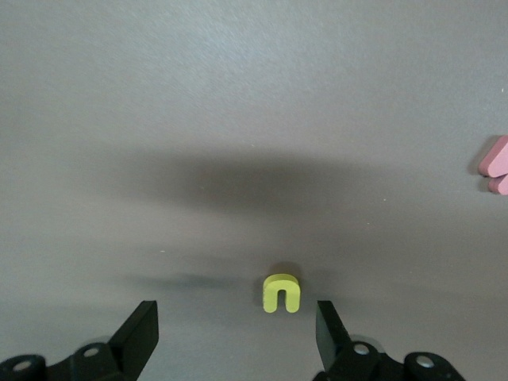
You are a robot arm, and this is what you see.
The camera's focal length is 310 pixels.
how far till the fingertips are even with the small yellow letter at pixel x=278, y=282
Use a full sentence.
Along the tool axis, the small yellow letter at pixel x=278, y=282 sits beyond the tool tip by 30mm.
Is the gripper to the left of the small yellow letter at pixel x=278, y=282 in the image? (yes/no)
Yes.
